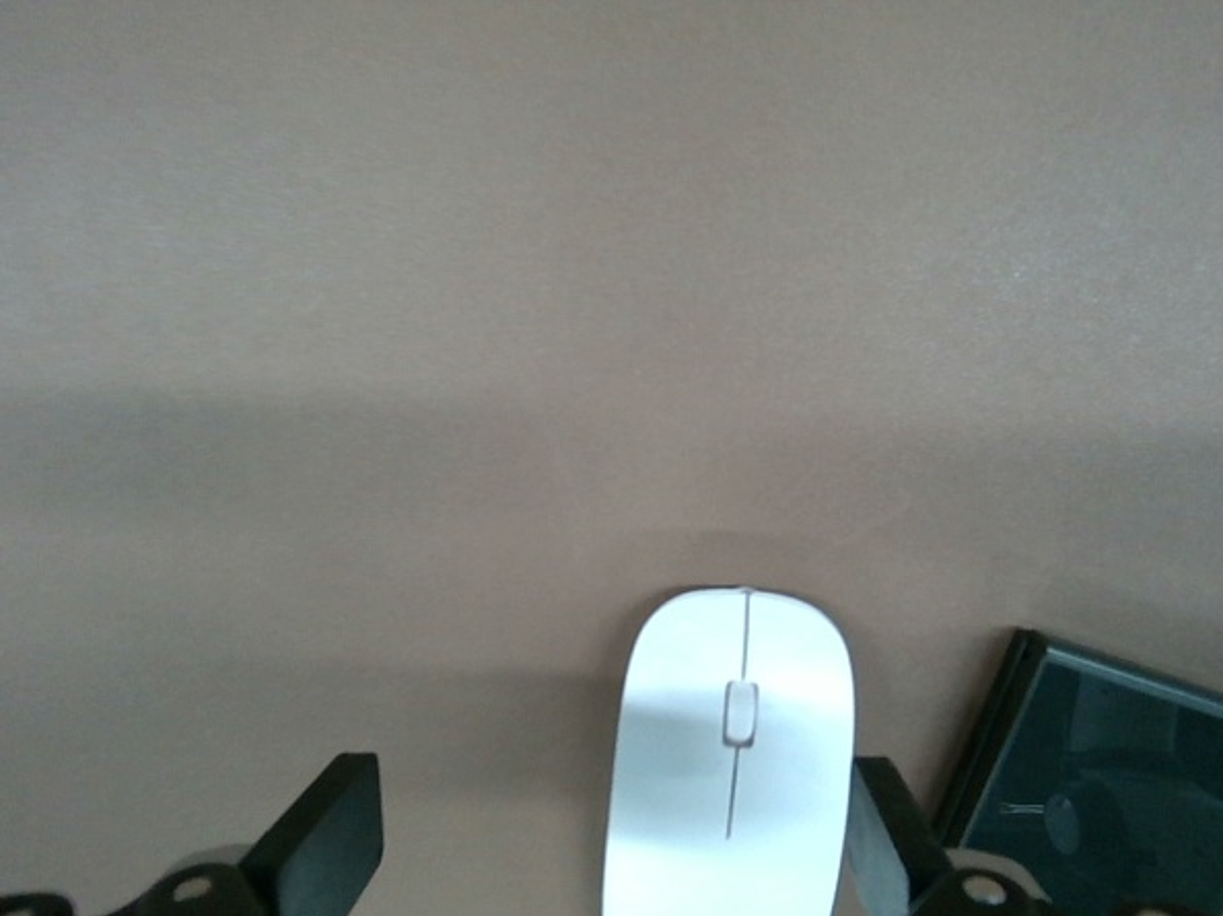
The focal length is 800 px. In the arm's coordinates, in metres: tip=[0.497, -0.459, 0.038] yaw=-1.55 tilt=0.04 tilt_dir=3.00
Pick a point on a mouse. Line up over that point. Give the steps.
Mouse: pixel (731, 814)
Where the gripper would land: (622, 751)
Error right in the picture ≈ 0.026 m
Error up in the picture ≈ -0.015 m
Picture right, in the arm's axes = (cos(yaw), sin(yaw)) = (cos(-1.55), sin(-1.55)) = (0.021, -1.000)
Picture up, in the arm's axes = (-sin(yaw), cos(yaw)) = (1.000, 0.021)
Move = error right × picture right + error up × picture up = 0.026 × (0.021, -1.000) + (-0.015) × (1.000, 0.021) = (-0.014, -0.026) m
Goal = tip + move = (0.497, -0.459) + (-0.014, -0.026) = (0.483, -0.485) m
Distance to move = √((-0.014)² + (-0.026)²) = 0.030 m
Lined up before the move (within 0.02 m)? 0.030 ≥ 0.02, so no
